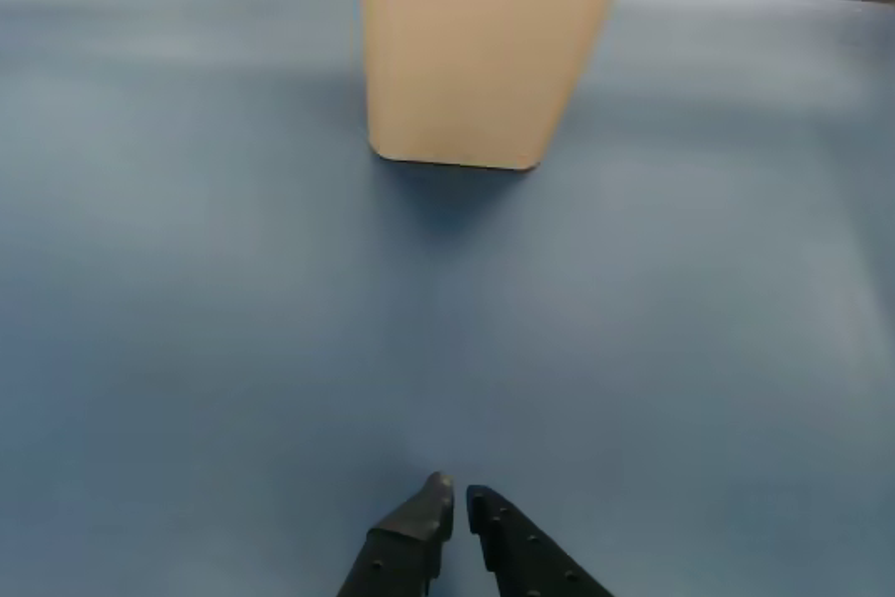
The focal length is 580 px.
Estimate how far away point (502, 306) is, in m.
0.184
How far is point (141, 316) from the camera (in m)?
0.180
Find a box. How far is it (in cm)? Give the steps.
Location: (482, 67)
Edge pixels: (365, 68), (584, 68)
Size in pixels = 584 - 365 = 219 px
Real size ≈ 6.4 cm
Distance = focal length · real size / size in pixels = 580 · 6.4 / 219 = 16.9 cm
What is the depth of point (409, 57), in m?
0.166
